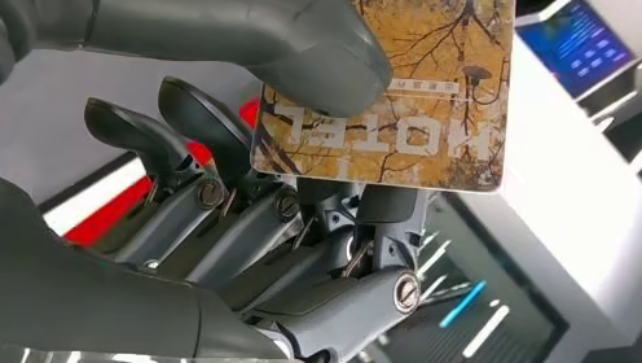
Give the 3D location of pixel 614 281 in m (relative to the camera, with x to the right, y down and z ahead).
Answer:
(1.723, 0.591, 3.116)

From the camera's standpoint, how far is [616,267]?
3146 millimetres

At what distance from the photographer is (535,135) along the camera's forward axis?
3.255m

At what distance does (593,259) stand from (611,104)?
3056 millimetres

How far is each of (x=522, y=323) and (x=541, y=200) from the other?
84.9cm

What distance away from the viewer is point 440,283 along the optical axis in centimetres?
358.1

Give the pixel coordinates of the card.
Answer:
(401,9)

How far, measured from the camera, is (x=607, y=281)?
3.107m

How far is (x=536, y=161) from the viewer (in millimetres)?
3212

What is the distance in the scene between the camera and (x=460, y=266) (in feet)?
11.909

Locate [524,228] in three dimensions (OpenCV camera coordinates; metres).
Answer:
(1.191, 0.276, 3.148)

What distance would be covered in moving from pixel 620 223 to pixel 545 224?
0.542 m

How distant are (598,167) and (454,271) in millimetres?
1123

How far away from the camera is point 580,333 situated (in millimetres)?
3337

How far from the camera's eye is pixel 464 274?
360.9 centimetres
